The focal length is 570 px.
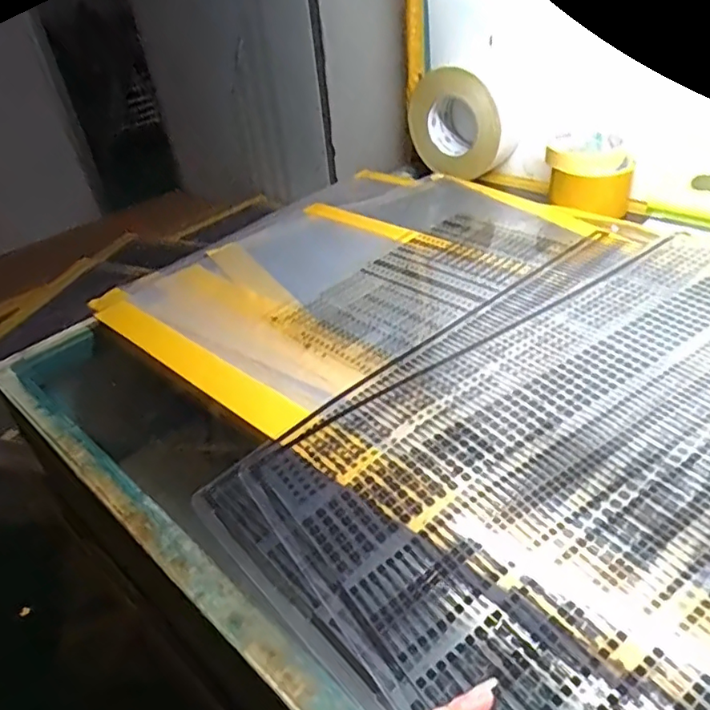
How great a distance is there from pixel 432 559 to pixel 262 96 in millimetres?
1058

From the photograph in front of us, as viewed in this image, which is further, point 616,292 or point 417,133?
point 417,133

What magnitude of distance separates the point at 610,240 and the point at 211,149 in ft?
3.025

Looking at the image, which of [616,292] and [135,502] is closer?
[135,502]

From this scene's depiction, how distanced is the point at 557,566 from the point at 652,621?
0.048 metres

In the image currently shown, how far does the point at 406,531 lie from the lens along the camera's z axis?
0.334 meters

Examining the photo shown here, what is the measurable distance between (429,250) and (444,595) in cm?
38.9

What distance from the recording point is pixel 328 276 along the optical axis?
658mm

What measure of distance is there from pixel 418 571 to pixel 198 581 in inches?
5.12

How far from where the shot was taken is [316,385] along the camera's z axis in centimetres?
48.7

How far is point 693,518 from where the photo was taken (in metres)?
0.321

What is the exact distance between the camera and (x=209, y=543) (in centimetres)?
35.8

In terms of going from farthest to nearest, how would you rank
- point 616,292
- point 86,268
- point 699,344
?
1. point 86,268
2. point 616,292
3. point 699,344

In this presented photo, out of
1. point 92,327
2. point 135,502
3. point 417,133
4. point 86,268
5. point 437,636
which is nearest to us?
point 437,636

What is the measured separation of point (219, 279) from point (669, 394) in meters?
0.449

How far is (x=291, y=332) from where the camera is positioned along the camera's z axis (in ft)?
1.667

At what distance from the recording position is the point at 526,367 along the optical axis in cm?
43.9

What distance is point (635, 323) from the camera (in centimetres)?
47.3

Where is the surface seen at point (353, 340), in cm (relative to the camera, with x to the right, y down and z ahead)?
(-0.1, -1.2, 49.3)

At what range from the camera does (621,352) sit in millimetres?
448

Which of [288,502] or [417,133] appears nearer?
[288,502]

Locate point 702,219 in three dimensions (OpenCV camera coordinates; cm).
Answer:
(35.5, -13.9, 58.5)

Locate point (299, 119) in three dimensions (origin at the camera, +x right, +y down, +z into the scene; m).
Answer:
(-0.111, -0.471, 1.147)
